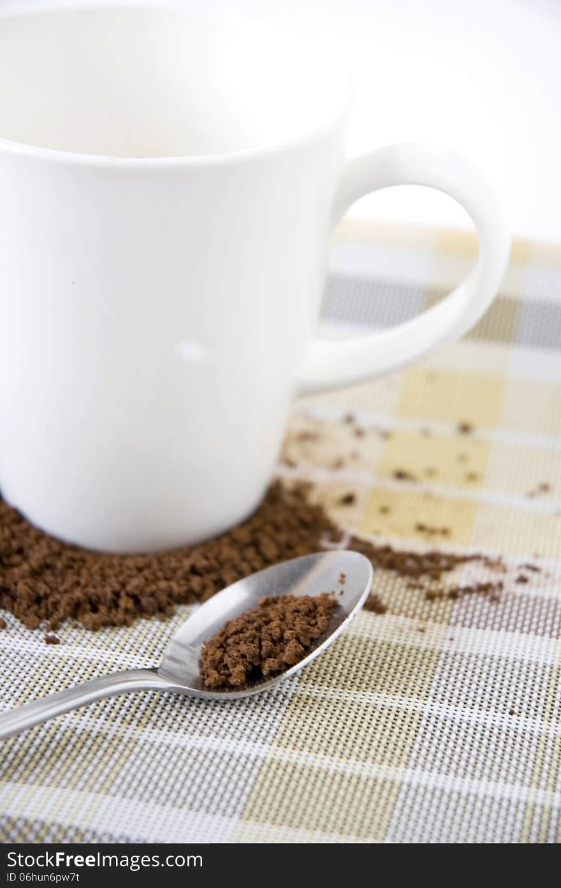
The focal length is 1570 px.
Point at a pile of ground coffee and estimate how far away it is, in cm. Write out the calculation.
Pixel: (264, 639)
Edge pixels: (201, 676), (334, 599)
Apparent span = sqrt((334 - 201)^2 + (676 - 599)^2) = 154 px
True span: about 3.2 cm
Distance = focal length * true span / apparent span = 1570 * 3.2 / 154 = 32.6 cm
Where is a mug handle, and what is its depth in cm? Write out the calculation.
Pixel: (449, 309)
Edge pixels: (368, 378), (458, 155)
Apparent span = sqrt((458 - 368)^2 + (378 - 155)^2) = 240 px
True span: about 5.4 cm
Distance = focal length * true span / apparent span = 1570 * 5.4 / 240 = 35.3 cm
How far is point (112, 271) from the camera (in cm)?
31.7
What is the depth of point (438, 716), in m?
0.32
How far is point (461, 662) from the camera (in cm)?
33.4
